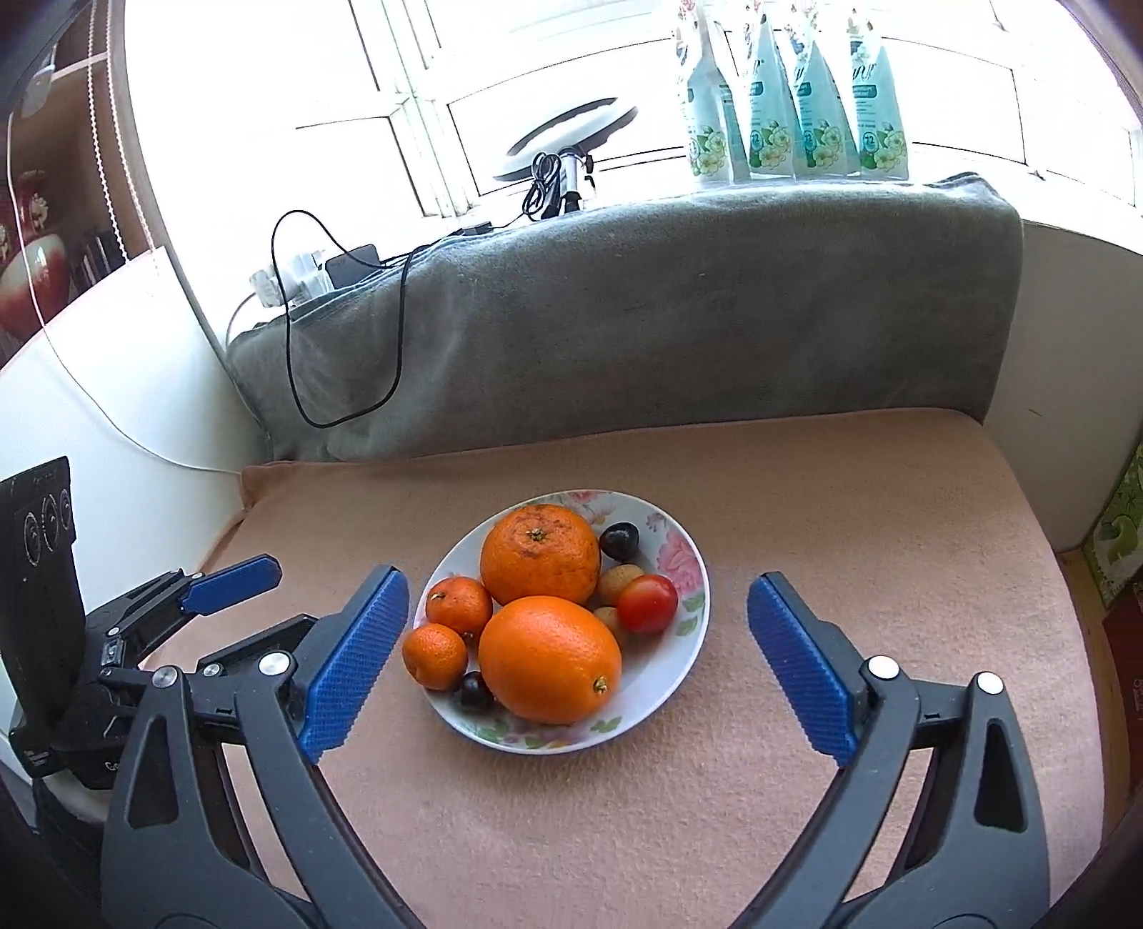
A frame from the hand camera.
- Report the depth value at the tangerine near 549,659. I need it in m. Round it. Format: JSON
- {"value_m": 0.17}
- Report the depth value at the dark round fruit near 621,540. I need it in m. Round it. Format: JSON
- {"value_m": 0.26}
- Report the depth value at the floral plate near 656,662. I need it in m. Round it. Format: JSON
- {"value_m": 0.20}
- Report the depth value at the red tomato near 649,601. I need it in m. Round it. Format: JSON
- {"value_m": 0.21}
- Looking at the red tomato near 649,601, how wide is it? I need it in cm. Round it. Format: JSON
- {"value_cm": 3}
